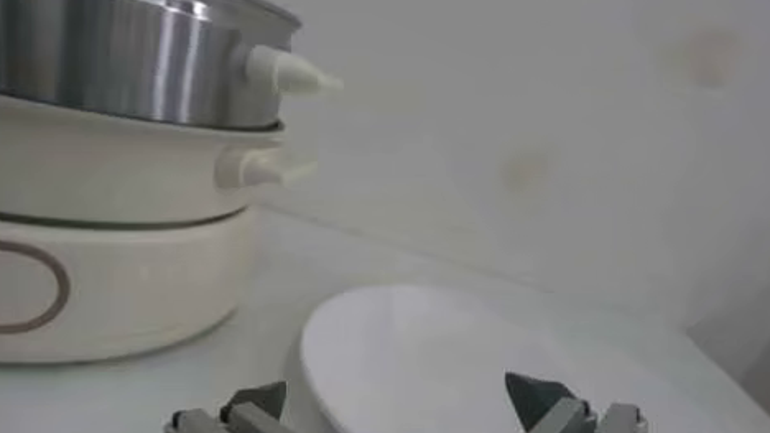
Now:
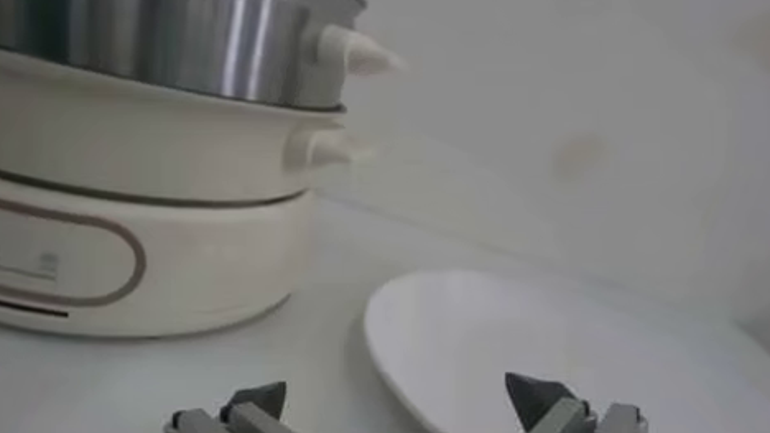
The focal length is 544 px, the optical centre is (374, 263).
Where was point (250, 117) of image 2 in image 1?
[181, 140]
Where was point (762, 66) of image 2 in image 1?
[691, 87]
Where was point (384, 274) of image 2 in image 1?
[329, 289]
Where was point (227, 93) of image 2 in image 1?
[158, 116]
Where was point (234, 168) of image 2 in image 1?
[164, 191]
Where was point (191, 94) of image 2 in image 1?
[118, 118]
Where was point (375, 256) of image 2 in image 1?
[322, 270]
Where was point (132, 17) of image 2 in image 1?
[51, 41]
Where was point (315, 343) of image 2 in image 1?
[253, 363]
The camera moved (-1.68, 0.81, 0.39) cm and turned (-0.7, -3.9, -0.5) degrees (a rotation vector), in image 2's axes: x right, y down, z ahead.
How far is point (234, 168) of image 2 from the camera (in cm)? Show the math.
Match in image 1: (164, 191)
Lens distortion: small
Without the rotation = (164, 191) rotated by (0.7, 3.9, 0.5) degrees = (206, 184)
Shift in x = 206 - 234 = -28 px
Pixels from centre = 206 - 374 = -168 px
Depth = (focal length * move right - pixels from centre * move ahead) / shift = (544 * (-1.68) - (-168) * 0.39) / (-28) = (-913.92 - (-65.52)) / (-28) = -848.4 / (-28) = 30.3 cm
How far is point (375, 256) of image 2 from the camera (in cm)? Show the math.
Match in image 1: (322, 270)
Lens distortion: small
Without the rotation = (322, 270) rotated by (0.7, 3.9, 0.5) degrees = (359, 263)
Shift in x = 359 - 375 = -16 px
Pixels from centre = 359 - 374 = -15 px
Depth = (focal length * move right - pixels from centre * move ahead) / shift = (544 * (-1.68) - (-15) * 0.39) / (-16) = (-913.92 - (-5.85)) / (-16) = -908.07 / (-16) = 56.8 cm
